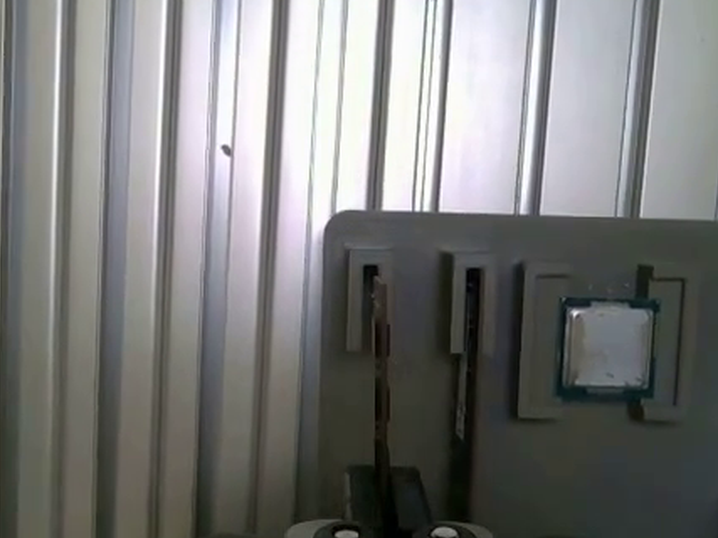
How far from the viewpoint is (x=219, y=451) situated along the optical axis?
258 millimetres

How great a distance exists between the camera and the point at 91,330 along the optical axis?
25.4cm

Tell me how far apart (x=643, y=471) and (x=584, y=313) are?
7.1cm

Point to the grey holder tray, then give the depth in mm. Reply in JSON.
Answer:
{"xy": [602, 481], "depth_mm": 257}

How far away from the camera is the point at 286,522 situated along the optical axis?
0.850 feet

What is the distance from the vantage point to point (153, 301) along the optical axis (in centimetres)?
25.5

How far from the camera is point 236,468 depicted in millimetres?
258

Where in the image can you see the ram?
(379, 384)

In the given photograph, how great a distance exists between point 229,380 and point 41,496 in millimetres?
90

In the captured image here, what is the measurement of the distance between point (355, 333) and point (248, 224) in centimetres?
5.9

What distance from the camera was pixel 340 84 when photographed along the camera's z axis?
0.26 meters

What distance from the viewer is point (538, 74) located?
0.848ft

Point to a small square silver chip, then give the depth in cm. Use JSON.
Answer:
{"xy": [609, 345], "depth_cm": 24.3}

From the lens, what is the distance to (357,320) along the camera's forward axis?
0.24 metres

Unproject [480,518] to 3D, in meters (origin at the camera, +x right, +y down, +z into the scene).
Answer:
(0.047, 0.097, 0.254)

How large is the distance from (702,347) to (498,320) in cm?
8.0

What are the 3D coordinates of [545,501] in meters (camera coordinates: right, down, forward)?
(0.073, 0.091, 0.257)
